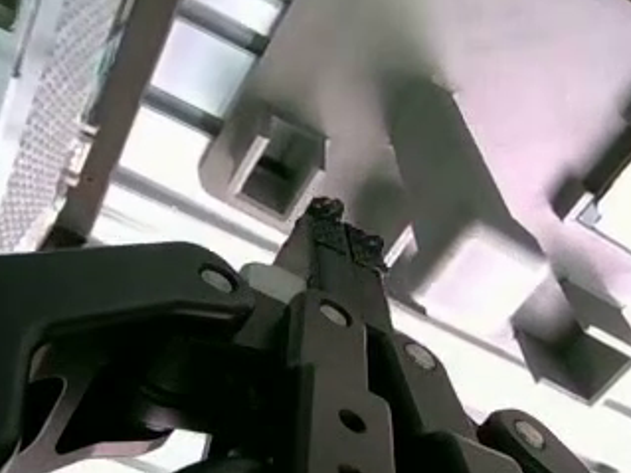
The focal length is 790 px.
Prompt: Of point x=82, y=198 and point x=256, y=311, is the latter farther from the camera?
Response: No.

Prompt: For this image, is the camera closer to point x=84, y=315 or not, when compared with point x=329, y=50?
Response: Yes.

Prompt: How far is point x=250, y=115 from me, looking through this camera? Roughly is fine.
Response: Approximately 34 centimetres.

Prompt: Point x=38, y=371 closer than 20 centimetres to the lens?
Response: Yes.

